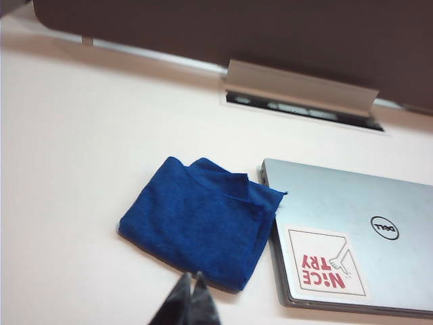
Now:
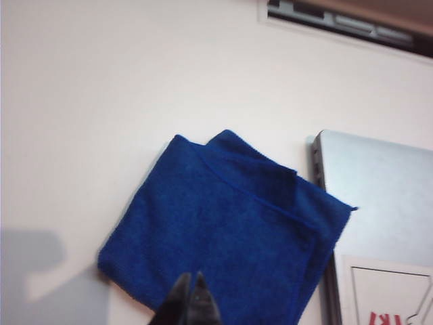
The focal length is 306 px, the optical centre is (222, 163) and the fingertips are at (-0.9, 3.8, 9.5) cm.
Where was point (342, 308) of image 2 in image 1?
[283, 251]
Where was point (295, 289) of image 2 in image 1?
[251, 242]
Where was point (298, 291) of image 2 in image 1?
[253, 244]
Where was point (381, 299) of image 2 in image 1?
[310, 248]
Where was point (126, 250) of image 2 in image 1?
[138, 216]
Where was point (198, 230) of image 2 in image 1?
[185, 210]
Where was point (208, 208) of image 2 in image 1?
[191, 199]
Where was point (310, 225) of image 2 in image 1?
[258, 204]
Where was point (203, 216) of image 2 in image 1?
[188, 203]
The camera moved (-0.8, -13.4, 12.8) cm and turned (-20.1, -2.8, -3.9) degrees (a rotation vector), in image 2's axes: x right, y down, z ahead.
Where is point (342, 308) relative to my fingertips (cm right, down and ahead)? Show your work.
Same point in image 1: (283, 251)
Lens distortion: small
Corrected for the turn = (283, 251) rotated by (20.1, 2.8, 3.9) degrees = (294, 146)
Parallax in y = 146 - 308 = -162 px
Pixels from centre = 146 - 163 = -17 px
Depth = (focal length * move down - pixels from centre * move ahead) / parallax = (306 * (-13.4) - (-17) * 12.8) / (-162) = (-4100.4 - (-217.6)) / (-162) = -3882.8 / (-162) = 24.0 cm
Right of the camera = (x - centre x) * depth / focal length = (342 - 222) * 24.0 / 306 = 9.4 cm
Down from the camera = (y - centre y) * depth / focal length = (308 - 163) * 24.0 / 306 = 11.4 cm
Offset = (right, down, depth) - fingertips = (9.4, 11.4, 24.0) - (-0.9, 3.8, 9.5) = (10.3, 7.6, 14.5) cm
Would the fingertips close on that exact spot? no
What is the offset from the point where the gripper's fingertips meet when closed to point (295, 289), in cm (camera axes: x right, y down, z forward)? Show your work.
Same point in image 1: (251, 242)
Lens distortion: small
Corrected for the turn = (251, 242) rotated by (20.1, 2.8, 3.9) degrees = (264, 135)
Parallax in y = 135 - 289 = -154 px
Pixels from centre = 135 - 163 = -28 px
Depth = (focal length * move down - pixels from centre * move ahead) / parallax = (306 * (-13.4) - (-28) * 12.8) / (-154) = (-4100.4 - (-358.4)) / (-154) = -3742 / (-154) = 24.3 cm
Right of the camera = (x - centre x) * depth / focal length = (295 - 222) * 24.3 / 306 = 5.8 cm
Down from the camera = (y - centre y) * depth / focal length = (289 - 163) * 24.3 / 306 = 10.0 cm
Offset = (right, down, depth) - fingertips = (5.8, 10.0, 24.3) - (-0.9, 3.8, 9.5) = (6.7, 6.2, 14.8) cm
Would the fingertips close on that exact spot? no
